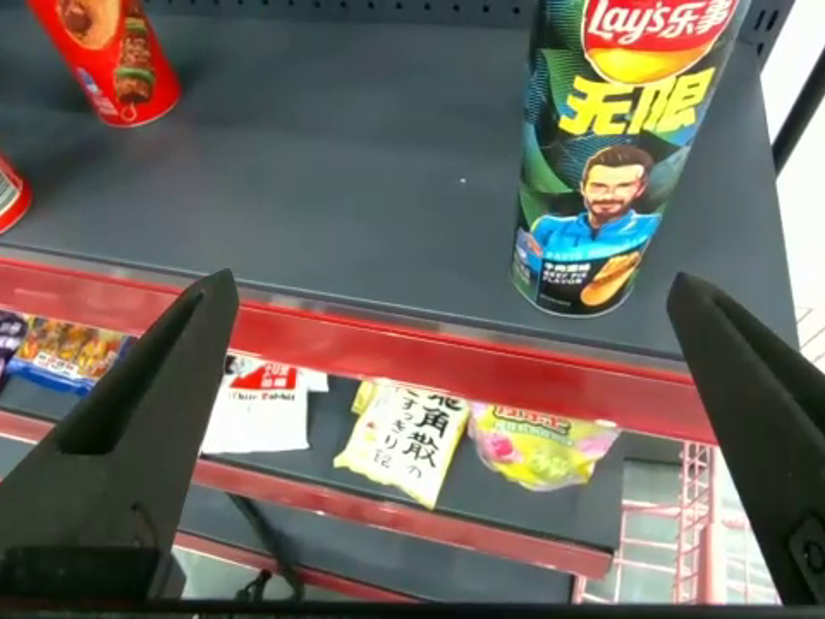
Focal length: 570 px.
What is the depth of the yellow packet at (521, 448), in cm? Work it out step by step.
True size: about 13.4 cm
Endpoints: (475, 442), (599, 460)
Size in pixels = sqrt((599 - 475)^2 + (460 - 442)^2) = 125 px
Depth = focal length * true size / size in pixels = 570 * 13.4 / 125 = 61.1 cm
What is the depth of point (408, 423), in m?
0.696
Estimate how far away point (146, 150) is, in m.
0.425
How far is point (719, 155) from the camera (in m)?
0.358
